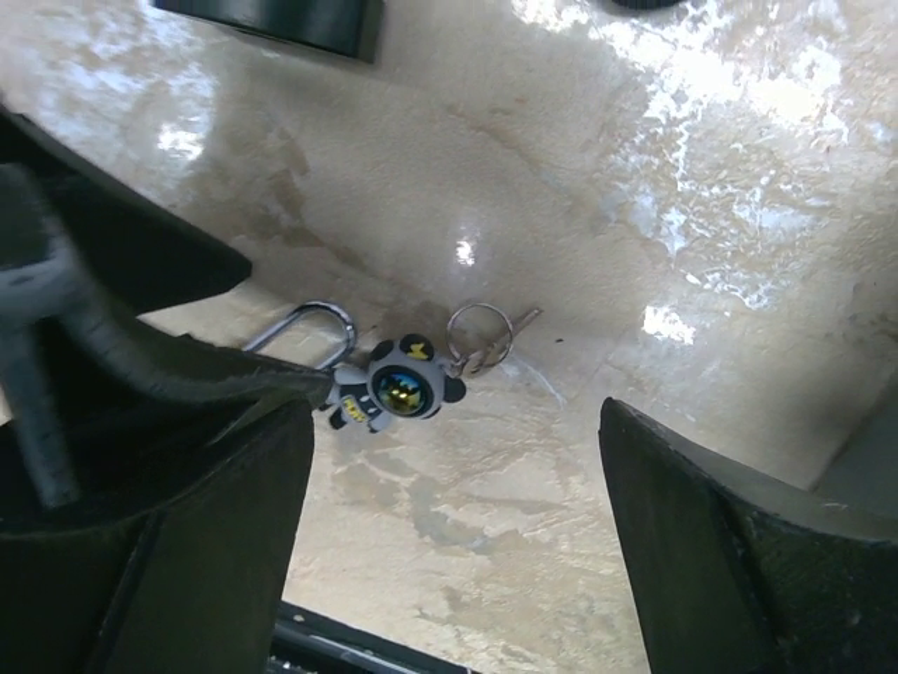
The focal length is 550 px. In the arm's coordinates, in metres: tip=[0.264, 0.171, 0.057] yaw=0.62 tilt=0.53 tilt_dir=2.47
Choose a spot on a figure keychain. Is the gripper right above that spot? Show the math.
Figure keychain: pixel (407, 379)
Where the gripper would land: (478, 347)
Error right in the image ≈ -0.020 m
Error up in the image ≈ -0.004 m
Image right, in the arm's axes = (cos(yaw), sin(yaw)) = (cos(0.62), sin(0.62)) = (0.814, 0.581)
Image up, in the arm's axes = (-sin(yaw), cos(yaw)) = (-0.581, 0.814)
Move = error right * image right + error up * image up = -0.020 * (0.814, 0.581) + (-0.004) * (-0.581, 0.814) = (-0.014, -0.015) m
Target = tip + move = (0.264, 0.171) + (-0.014, -0.015) = (0.250, 0.156) m
Length of the move = sqrt((-0.014)^2 + (-0.015)^2) = 0.021 m
Lined up (within 0.02 m)? 0.021 >= 0.02, so no
